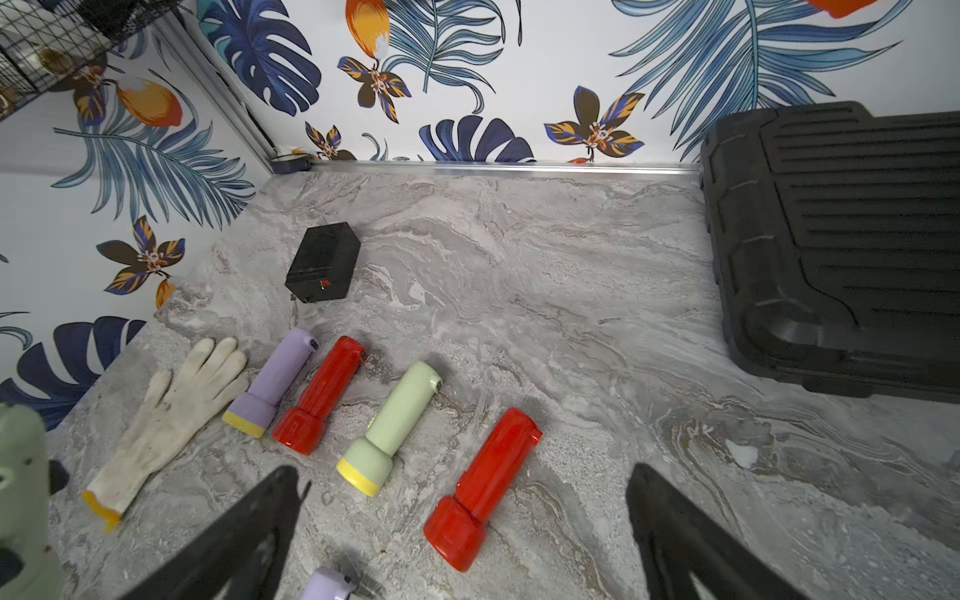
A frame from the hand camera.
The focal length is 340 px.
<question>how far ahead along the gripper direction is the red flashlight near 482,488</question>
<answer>11.9 centimeters.</answer>
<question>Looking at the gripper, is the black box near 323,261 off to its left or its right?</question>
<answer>Left.</answer>
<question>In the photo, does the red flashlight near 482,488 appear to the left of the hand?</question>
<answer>Nope.</answer>
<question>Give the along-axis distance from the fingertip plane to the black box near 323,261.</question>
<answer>36.4 centimeters.</answer>
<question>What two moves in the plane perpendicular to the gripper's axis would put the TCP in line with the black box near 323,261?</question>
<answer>Left by 19.6 centimeters and down by 8.0 centimeters.</answer>
